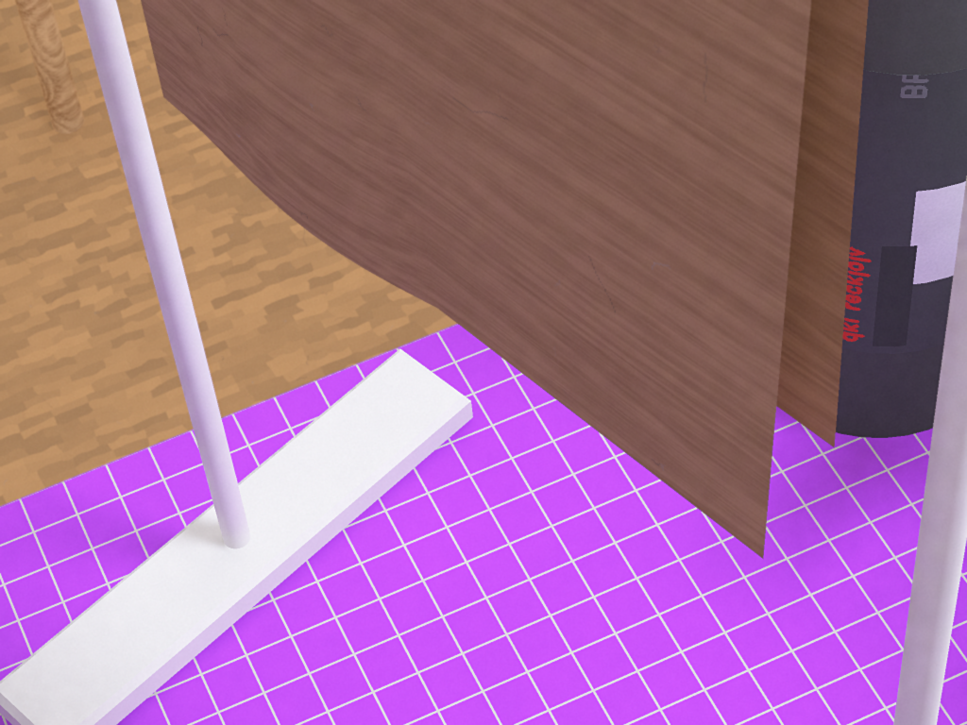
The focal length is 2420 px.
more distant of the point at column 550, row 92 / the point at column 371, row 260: point at column 371, row 260
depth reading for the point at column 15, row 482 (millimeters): 1850
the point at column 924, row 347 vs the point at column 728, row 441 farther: point at column 924, row 347
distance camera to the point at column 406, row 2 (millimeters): 408
